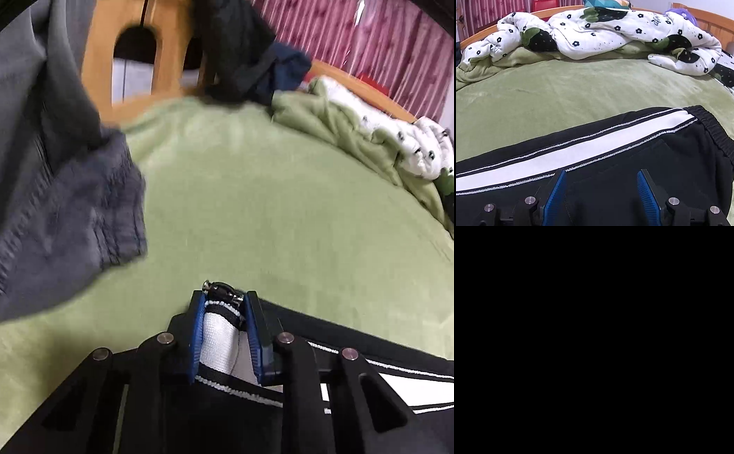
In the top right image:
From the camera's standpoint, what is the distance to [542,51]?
592mm

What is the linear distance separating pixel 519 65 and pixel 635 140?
2.064 ft

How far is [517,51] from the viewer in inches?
22.61

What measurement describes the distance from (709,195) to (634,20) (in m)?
0.648

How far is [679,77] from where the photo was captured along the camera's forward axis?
47.8cm

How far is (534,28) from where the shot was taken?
0.548 m

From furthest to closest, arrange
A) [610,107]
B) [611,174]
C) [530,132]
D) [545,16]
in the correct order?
[545,16]
[610,107]
[530,132]
[611,174]

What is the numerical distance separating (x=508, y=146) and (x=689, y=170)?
28.8 centimetres

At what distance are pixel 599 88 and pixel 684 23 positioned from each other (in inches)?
19.29

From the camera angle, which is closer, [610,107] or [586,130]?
[586,130]

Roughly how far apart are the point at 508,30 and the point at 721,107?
0.887 meters

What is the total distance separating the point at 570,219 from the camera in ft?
0.452

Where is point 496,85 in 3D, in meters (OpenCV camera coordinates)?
(-0.387, -0.124, 0.482)

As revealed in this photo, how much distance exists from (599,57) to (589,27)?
0.485ft

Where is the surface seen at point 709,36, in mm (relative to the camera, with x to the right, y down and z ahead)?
(487, -366, 436)

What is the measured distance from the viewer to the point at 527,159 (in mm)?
200

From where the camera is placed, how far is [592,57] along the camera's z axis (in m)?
0.589

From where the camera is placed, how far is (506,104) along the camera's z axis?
36.7 cm

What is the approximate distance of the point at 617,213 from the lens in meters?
0.141

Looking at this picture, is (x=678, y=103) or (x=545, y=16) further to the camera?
(x=545, y=16)

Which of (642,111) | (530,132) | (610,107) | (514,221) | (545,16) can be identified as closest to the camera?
(514,221)

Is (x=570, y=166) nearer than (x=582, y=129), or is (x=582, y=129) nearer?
(x=570, y=166)

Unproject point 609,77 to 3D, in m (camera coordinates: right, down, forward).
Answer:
(0.044, -0.113, 0.456)
